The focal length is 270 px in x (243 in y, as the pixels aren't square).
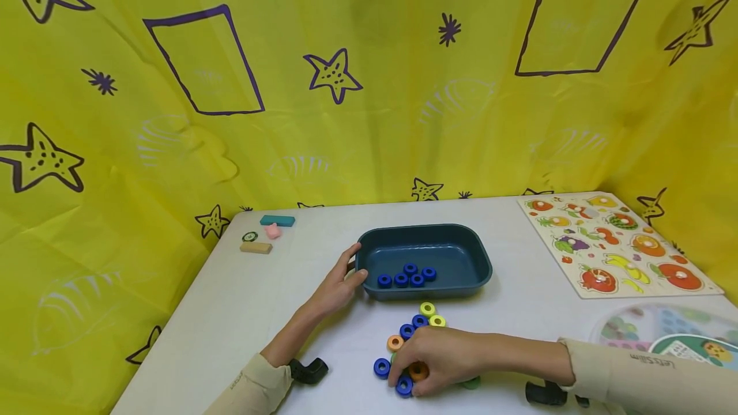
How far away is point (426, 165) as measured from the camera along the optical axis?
0.657 meters

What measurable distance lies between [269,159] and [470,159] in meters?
0.473

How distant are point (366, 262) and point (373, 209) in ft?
0.650

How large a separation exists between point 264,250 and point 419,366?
429 millimetres

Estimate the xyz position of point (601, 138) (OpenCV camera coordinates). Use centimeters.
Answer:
(49.9, -16.2, 57.3)

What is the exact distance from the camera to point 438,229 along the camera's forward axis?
613 millimetres

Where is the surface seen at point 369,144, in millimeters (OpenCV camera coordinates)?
(12, -158, 613)

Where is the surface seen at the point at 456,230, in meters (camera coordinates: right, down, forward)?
(0.206, 0.056, 0.610)

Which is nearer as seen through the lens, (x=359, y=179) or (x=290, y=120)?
(x=290, y=120)

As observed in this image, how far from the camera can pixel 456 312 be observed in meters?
0.486

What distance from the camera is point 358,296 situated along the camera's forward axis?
536 mm

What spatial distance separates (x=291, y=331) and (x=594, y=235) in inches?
24.79

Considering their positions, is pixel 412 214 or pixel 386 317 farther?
pixel 412 214

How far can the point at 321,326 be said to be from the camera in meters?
0.495

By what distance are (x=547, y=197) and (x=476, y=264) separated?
30.5cm

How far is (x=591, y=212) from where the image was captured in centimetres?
61.8

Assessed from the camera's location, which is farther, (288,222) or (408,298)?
(288,222)

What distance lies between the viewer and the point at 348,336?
477 millimetres

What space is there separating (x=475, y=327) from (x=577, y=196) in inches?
18.32

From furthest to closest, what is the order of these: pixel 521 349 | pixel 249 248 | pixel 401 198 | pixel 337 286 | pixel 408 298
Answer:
1. pixel 401 198
2. pixel 249 248
3. pixel 408 298
4. pixel 337 286
5. pixel 521 349

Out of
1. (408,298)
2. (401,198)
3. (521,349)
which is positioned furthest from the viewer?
(401,198)

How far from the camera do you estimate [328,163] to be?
2.133 ft

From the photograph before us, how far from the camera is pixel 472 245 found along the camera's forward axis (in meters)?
0.575
